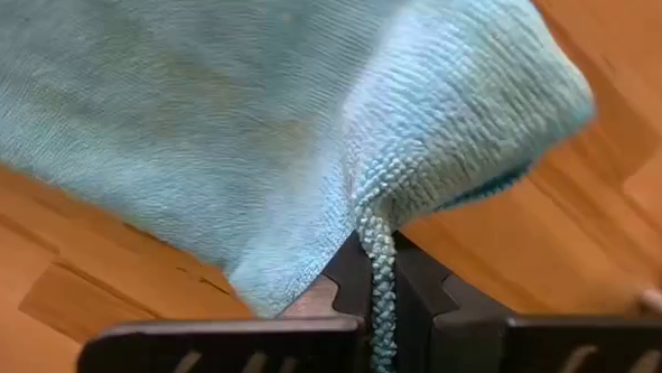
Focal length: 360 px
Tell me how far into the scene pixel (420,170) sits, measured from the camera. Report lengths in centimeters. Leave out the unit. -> 9.7
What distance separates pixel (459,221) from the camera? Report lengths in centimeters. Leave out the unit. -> 20.0
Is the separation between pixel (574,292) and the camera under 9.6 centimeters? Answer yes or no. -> No.
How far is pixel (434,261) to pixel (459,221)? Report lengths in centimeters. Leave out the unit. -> 12.8
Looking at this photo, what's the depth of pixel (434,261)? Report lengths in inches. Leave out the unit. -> 3.2
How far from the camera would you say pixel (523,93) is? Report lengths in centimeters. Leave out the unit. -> 9.9
